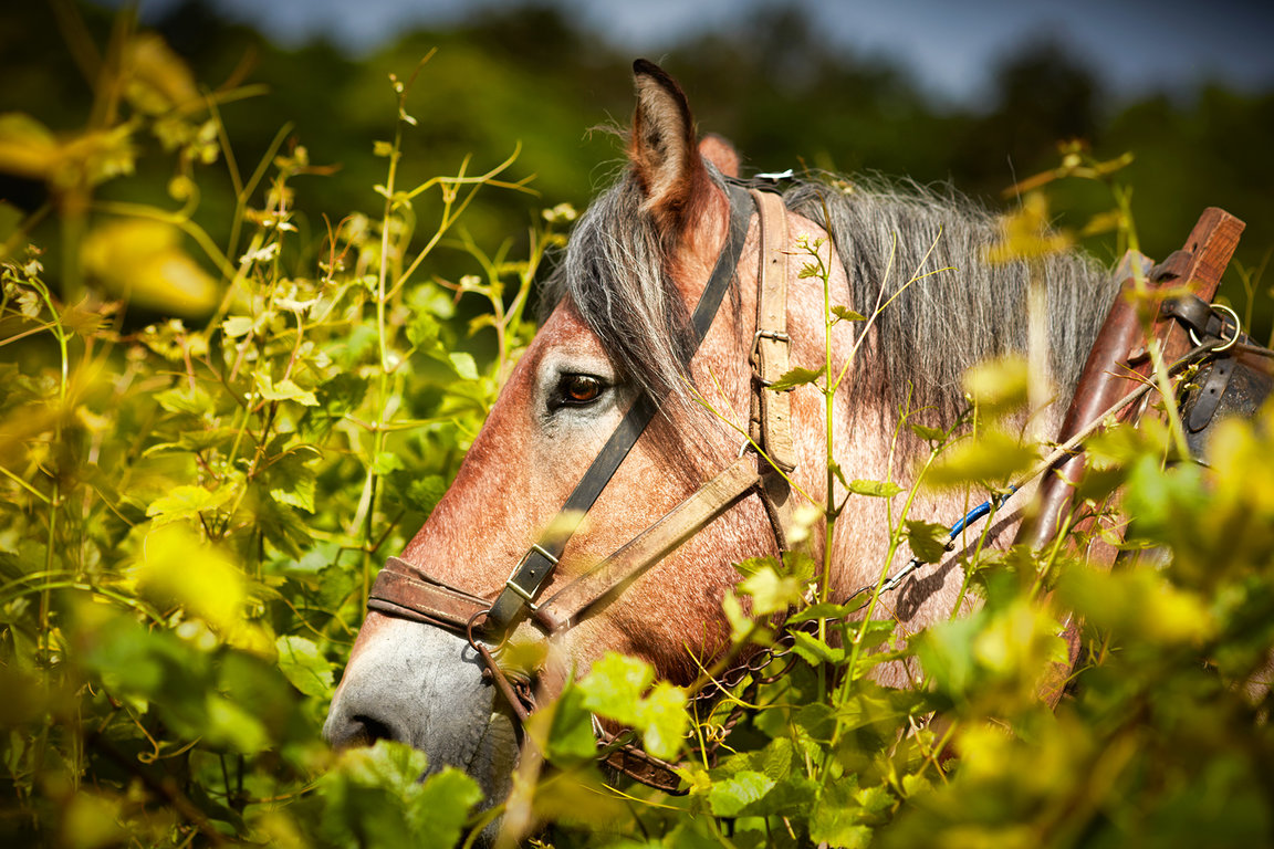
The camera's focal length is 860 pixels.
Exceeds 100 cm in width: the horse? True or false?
False

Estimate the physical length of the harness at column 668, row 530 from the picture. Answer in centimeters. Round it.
Approx. 55 cm

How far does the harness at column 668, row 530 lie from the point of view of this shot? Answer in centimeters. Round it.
Approx. 85 cm

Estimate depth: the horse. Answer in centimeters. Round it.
Approx. 86 cm

